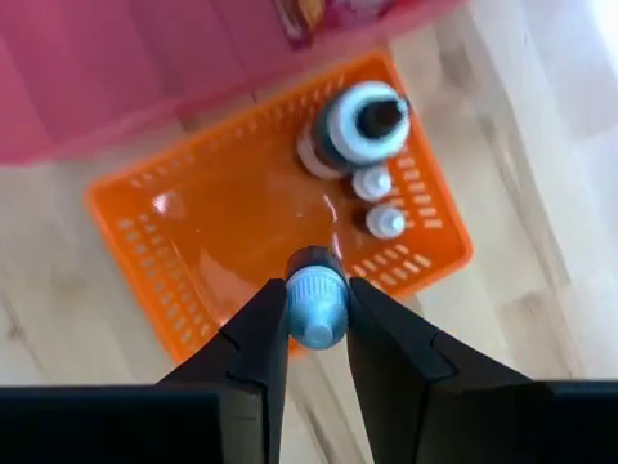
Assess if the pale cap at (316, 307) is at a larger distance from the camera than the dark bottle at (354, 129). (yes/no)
No
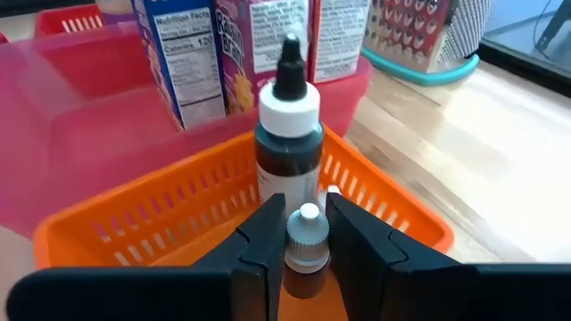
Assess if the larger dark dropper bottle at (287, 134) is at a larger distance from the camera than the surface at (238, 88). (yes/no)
No
